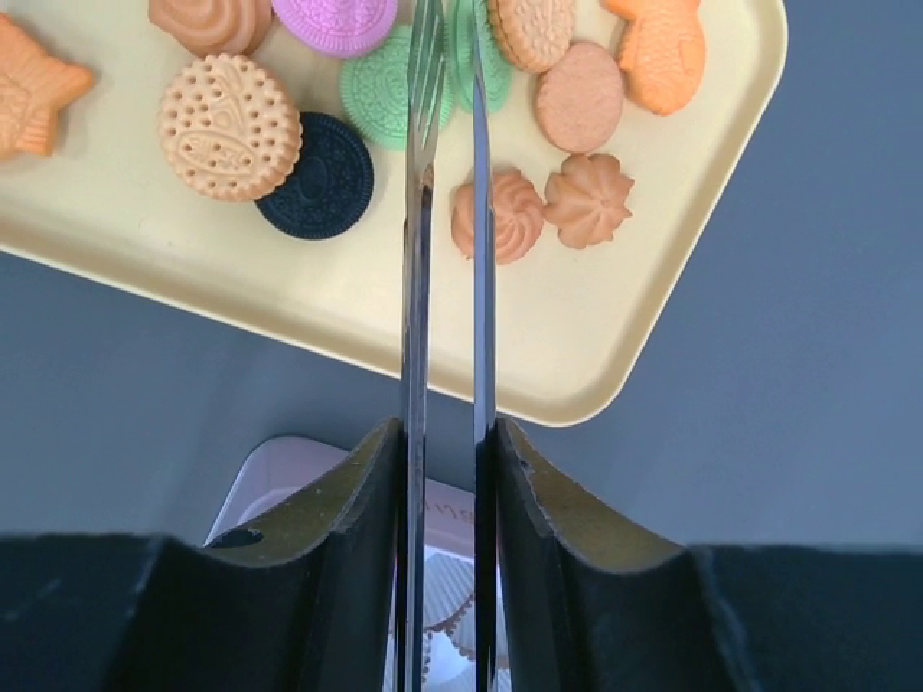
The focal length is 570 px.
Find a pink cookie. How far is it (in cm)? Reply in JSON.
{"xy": [338, 28], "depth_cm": 19.2}
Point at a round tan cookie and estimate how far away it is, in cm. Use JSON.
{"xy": [228, 126], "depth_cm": 18.9}
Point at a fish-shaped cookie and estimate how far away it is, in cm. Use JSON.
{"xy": [661, 51], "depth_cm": 23.3}
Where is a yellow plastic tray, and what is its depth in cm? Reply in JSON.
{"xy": [101, 209], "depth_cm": 20.1}
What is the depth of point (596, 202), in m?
0.250
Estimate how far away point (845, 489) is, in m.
0.394
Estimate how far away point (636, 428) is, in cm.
31.6
